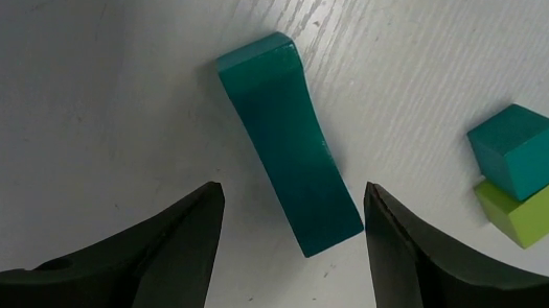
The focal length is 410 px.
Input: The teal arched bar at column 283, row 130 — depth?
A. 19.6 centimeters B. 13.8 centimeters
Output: B
